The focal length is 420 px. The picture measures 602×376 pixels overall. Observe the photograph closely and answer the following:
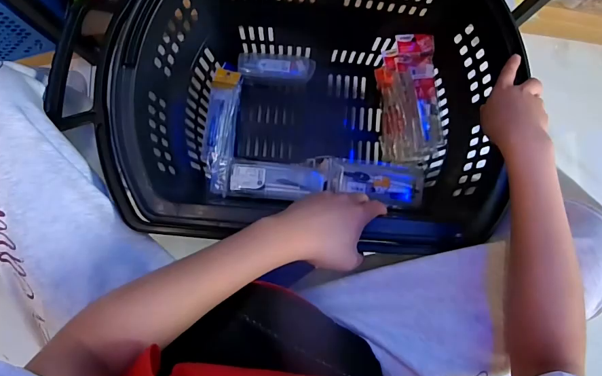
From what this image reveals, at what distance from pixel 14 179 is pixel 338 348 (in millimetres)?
340

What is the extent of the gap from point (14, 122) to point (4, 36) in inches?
16.55

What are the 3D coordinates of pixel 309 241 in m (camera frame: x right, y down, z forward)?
(0.007, 0.047, 0.373)

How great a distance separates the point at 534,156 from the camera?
0.321m

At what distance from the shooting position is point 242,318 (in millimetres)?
343

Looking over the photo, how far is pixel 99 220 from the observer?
1.287ft

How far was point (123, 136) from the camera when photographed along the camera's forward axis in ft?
1.404

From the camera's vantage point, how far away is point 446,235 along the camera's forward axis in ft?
1.398

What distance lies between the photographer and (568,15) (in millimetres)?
741

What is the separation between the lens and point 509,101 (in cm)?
36.7

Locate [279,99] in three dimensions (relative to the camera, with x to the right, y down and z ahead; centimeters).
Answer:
(-4.0, -16.4, 76.7)

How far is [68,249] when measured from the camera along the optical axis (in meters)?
0.362

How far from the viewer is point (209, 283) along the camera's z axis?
0.334 metres

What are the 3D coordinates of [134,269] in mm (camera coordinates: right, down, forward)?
(-174, 85, 407)
